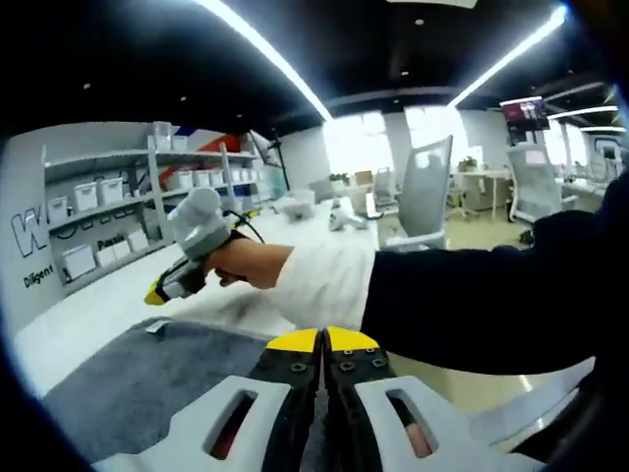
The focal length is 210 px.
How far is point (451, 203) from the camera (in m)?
3.724
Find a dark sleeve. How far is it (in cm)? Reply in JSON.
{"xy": [442, 315], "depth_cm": 12.9}
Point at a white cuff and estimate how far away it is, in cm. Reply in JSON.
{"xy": [319, 292], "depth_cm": 17.7}
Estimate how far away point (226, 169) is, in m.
3.265
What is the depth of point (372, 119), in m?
4.844
